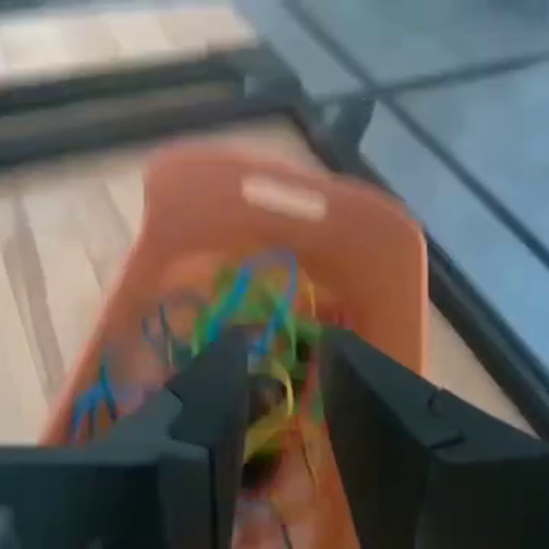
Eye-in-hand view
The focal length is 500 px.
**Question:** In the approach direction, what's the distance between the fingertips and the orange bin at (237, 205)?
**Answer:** ~7 in

